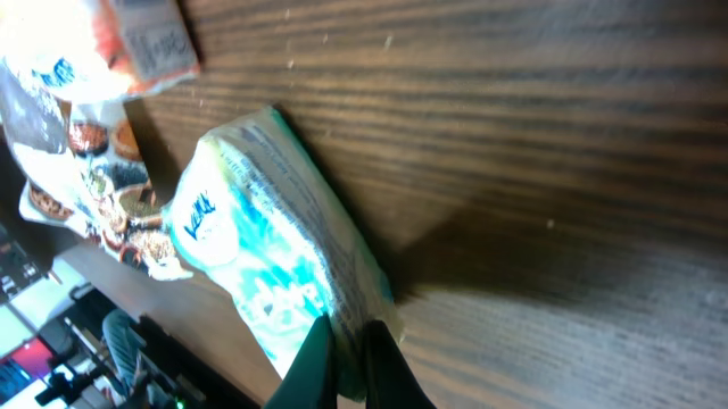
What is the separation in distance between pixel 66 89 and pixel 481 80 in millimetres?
109

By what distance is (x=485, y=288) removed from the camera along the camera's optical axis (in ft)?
0.287

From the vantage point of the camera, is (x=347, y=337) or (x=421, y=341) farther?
(x=421, y=341)

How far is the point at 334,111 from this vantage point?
0.282 feet

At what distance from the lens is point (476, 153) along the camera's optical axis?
71 millimetres

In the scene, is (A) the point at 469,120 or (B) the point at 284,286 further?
(B) the point at 284,286

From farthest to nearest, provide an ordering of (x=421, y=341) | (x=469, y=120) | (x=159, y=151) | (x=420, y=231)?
1. (x=159, y=151)
2. (x=421, y=341)
3. (x=420, y=231)
4. (x=469, y=120)

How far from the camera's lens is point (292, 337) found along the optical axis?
0.099m

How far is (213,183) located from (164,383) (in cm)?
34.3

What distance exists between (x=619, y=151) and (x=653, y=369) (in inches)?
1.86

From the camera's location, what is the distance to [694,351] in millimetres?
65

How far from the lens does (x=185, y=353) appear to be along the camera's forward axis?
1.204 feet

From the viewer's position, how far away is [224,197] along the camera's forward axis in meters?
0.090

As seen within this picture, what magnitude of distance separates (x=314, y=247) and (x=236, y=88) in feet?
0.169

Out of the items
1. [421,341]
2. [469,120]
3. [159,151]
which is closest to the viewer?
[469,120]

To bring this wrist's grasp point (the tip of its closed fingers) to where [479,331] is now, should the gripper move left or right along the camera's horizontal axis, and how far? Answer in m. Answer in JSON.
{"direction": "right", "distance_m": 0.031}

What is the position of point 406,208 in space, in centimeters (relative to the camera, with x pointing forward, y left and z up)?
(8.9, -1.1, -0.1)

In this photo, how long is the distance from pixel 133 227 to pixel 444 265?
12.6 cm

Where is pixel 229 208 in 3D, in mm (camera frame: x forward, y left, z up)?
(91, 32, -1)

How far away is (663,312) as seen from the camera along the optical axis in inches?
2.56

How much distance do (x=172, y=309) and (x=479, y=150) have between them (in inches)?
12.47

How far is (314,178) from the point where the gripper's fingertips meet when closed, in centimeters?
4.3

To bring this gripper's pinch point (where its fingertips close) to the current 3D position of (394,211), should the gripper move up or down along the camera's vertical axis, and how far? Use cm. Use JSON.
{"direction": "up", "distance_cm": 3.3}

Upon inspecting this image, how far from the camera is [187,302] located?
0.269 metres

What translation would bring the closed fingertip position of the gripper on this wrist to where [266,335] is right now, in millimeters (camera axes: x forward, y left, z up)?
(10, 27, -3)

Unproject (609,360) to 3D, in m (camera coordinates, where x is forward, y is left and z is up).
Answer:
(0.077, -0.052, -0.033)
